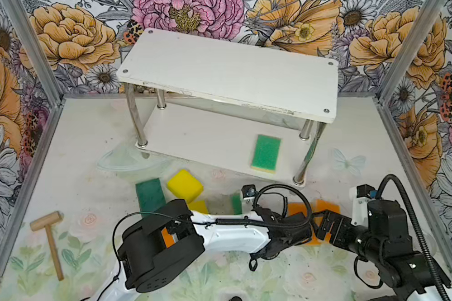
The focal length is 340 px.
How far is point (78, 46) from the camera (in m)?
1.126
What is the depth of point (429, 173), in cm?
104.3
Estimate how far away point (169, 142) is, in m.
1.029
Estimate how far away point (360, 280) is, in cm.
68.7
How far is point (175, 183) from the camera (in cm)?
100.1
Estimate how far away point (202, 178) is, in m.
1.024
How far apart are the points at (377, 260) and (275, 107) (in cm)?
34.5
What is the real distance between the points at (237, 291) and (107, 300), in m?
0.360
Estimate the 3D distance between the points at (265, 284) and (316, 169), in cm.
38.2
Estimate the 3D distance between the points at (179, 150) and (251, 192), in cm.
28.5
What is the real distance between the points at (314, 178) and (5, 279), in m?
0.863
